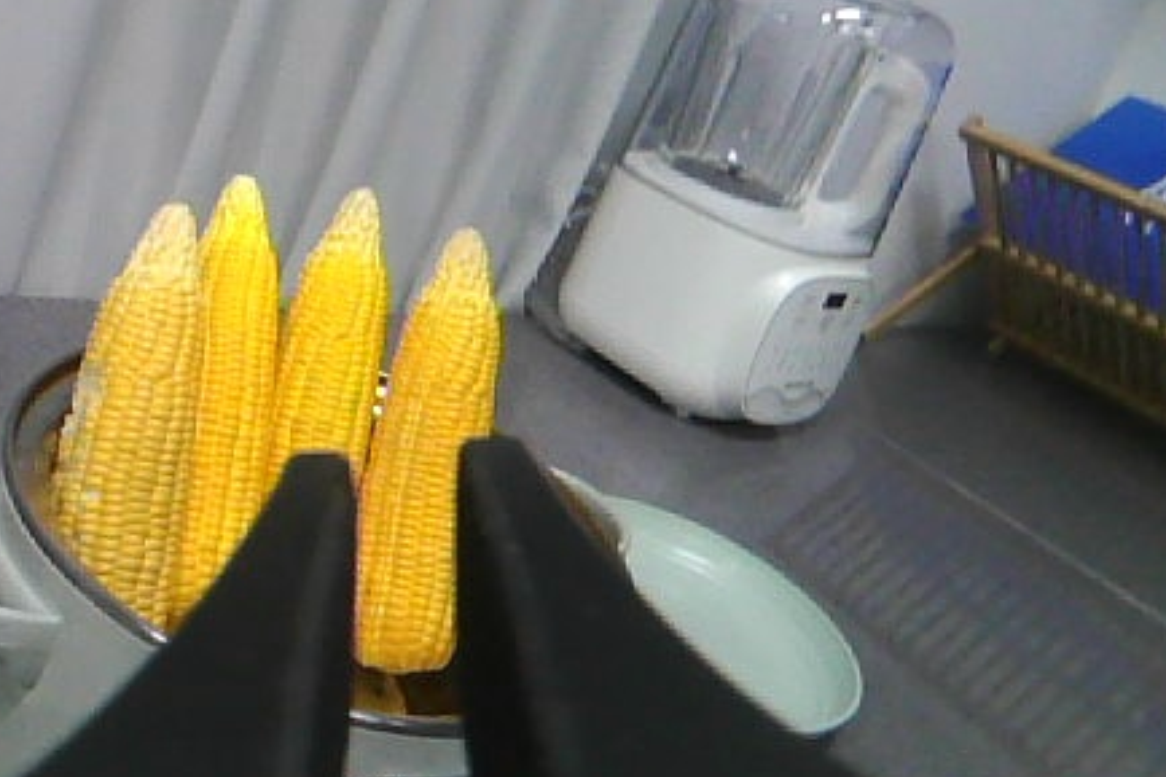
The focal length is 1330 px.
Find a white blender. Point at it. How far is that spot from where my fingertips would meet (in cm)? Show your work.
Where the fingertips would meet: pixel (402, 536), depth ≈ 12.0 cm
White blender: pixel (718, 270), depth ≈ 103.3 cm
Forward = object depth − fingertip depth = 103.3 − 12.0 = 91.3 cm
Right of the fingertips ≈ 24.7 cm
Down from the fingertips ≈ 2.1 cm
Distance = √(forward² + right² + down²) = √(91.3² + 24.7² + 2.1²) = 94.6 cm
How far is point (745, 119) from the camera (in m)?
1.11
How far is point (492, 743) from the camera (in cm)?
10.0
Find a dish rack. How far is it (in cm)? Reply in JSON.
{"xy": [1118, 289], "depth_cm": 133.5}
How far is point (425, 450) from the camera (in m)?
0.54
